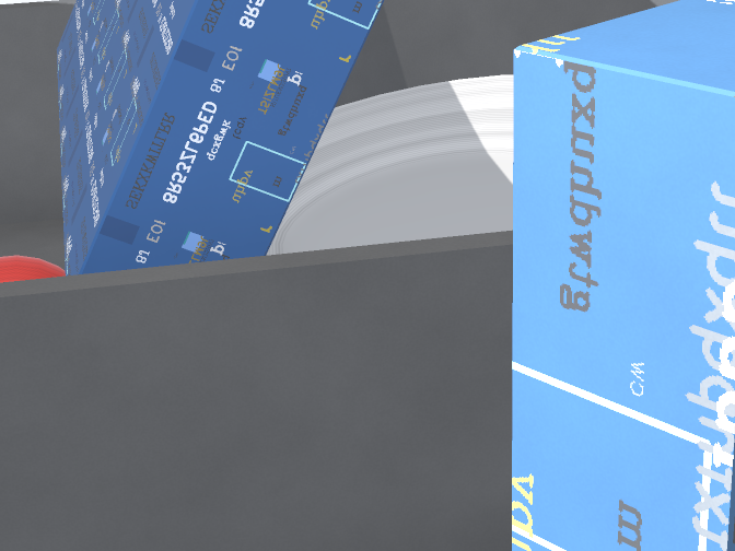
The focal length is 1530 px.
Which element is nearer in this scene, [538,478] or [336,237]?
[538,478]

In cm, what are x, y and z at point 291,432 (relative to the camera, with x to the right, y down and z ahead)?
(-2.3, 4.8, 47.1)

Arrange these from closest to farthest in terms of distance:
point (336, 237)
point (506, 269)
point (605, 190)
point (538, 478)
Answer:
point (605, 190), point (538, 478), point (506, 269), point (336, 237)

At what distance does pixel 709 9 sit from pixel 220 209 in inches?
7.29

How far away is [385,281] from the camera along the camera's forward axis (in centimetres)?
45.9

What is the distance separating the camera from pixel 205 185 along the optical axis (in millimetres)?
480

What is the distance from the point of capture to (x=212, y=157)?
477 mm

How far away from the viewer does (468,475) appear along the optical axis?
0.49m

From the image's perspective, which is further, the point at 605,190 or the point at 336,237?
the point at 336,237

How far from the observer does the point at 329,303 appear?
1.502 feet

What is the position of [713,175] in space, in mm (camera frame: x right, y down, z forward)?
(68, -20, 299)

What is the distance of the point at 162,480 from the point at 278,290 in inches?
2.78

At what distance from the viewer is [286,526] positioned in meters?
0.48

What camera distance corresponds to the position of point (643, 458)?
33.5cm

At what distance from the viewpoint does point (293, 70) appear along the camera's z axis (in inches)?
18.53

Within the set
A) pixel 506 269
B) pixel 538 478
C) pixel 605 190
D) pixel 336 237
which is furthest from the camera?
pixel 336 237

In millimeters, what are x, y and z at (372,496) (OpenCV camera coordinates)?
(2, 70, 486)

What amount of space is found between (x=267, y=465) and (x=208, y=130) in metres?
0.10

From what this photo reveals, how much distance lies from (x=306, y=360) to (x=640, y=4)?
462 mm

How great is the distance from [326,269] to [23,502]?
11.6cm

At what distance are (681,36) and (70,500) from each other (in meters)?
0.24

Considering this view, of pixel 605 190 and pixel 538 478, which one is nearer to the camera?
pixel 605 190

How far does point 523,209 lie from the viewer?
0.34 m
